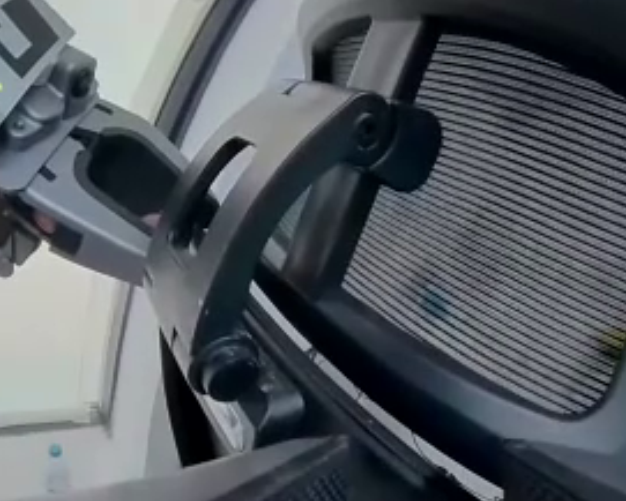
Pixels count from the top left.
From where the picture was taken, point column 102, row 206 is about 0.177 m away.
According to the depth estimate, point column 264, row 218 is 0.112 m from the camera.
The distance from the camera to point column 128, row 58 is 0.769 m.
